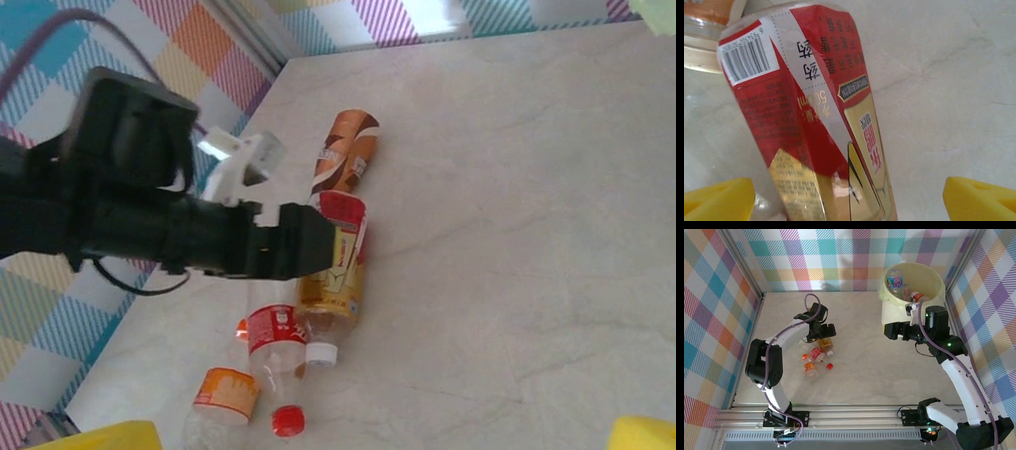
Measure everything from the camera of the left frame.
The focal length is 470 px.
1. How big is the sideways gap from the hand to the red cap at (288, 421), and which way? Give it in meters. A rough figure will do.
0.08 left
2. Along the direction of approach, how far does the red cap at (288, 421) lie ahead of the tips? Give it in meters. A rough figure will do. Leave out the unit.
0.26
